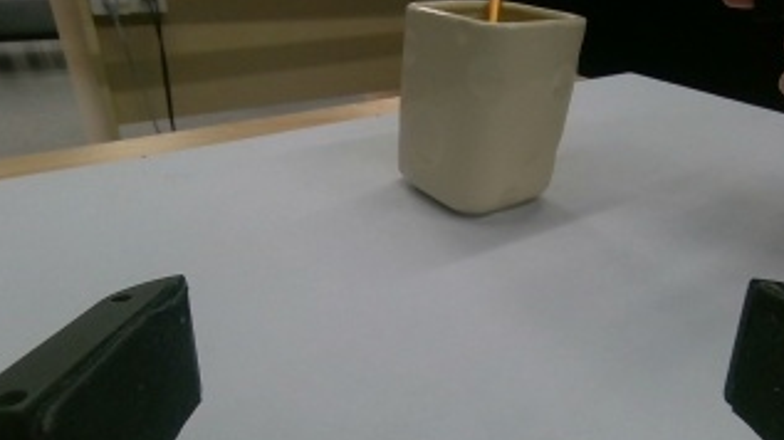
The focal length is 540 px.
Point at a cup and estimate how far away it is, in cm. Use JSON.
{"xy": [488, 70], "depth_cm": 27.0}
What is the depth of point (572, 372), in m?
0.22
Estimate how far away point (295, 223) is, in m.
0.31
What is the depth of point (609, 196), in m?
0.36
